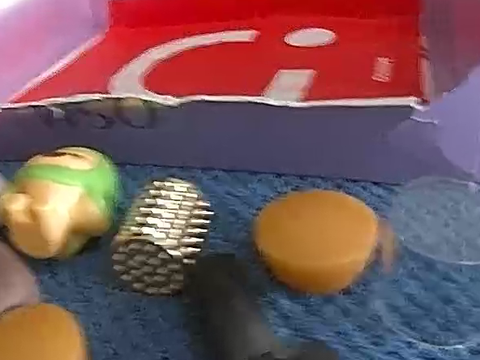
From the middle of the image, which direction, left or right, should a sideways sweep go so that it reaches the border having never met the green toy?
A. left
B. right
B. right
If you stood behind the lens, would the gold studded cylinder seen at (158, 247) be on your right compared to the green toy?
A. no
B. yes
B. yes
Swinging the camera right or left would put the gold studded cylinder seen at (158, 247) farther from the centre of view. Which is it?
A. right
B. left
A. right
